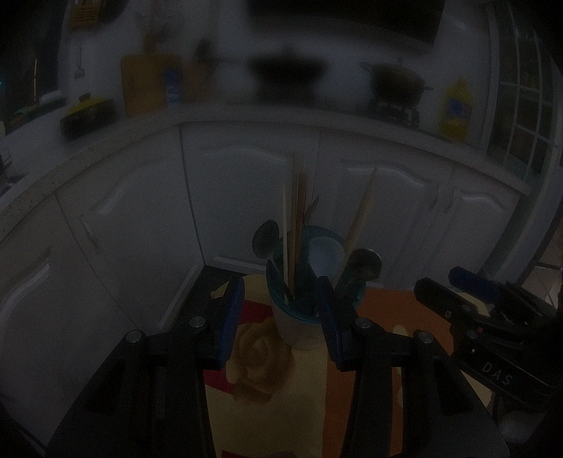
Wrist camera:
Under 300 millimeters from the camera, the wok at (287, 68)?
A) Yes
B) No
B)
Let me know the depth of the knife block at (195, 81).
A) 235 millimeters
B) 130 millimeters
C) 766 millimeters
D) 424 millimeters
C)
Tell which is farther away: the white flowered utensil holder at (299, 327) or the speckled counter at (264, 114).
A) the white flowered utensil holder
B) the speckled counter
B)
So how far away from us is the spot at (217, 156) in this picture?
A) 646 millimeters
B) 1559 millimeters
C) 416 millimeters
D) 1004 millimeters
A)
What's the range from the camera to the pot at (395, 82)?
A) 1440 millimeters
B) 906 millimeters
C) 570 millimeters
C)
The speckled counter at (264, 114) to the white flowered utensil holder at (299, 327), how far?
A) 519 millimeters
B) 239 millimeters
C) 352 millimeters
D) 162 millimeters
A)
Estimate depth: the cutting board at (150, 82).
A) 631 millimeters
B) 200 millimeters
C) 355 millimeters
A)
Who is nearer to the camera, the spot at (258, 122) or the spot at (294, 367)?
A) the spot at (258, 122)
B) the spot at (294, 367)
B)
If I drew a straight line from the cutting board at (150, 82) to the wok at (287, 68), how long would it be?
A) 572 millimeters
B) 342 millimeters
A)
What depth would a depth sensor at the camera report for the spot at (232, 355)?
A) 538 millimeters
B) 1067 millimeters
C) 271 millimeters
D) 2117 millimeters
C)
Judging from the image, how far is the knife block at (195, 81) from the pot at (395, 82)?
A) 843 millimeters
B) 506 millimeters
A)
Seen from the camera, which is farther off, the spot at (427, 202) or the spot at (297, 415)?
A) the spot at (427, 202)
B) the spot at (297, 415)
A)
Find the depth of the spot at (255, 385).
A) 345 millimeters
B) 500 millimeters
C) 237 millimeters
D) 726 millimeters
C)
